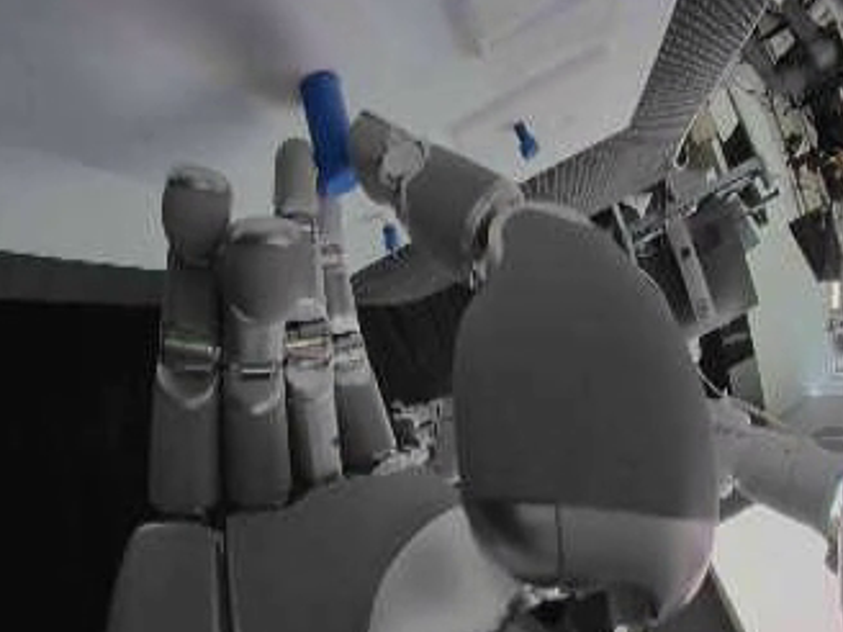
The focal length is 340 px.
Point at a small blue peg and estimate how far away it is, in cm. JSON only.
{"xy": [327, 127], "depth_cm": 12.1}
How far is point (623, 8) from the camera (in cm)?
14.8
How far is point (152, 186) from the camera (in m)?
0.15
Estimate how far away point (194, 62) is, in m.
0.10
